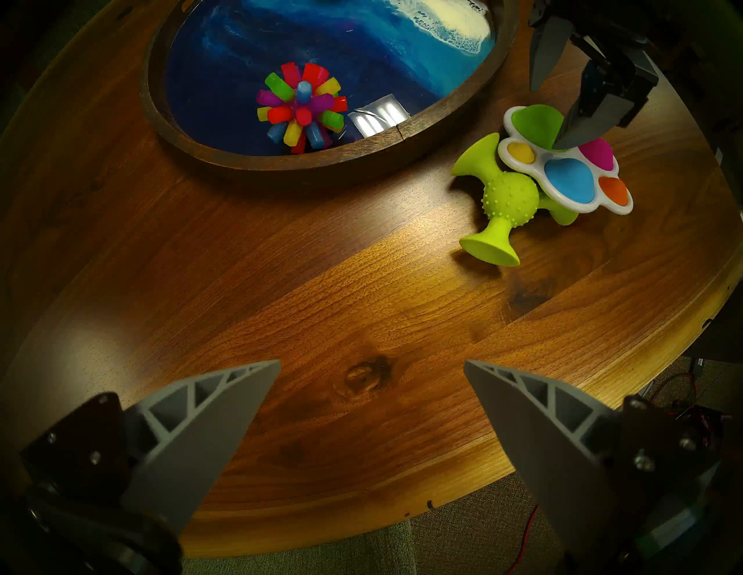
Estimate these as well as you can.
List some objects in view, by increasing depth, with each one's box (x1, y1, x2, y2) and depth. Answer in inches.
1. lime green suction toy: [451, 133, 578, 266]; 8.5 in
2. oval wooden tray: [140, 0, 518, 185]; 8.8 in

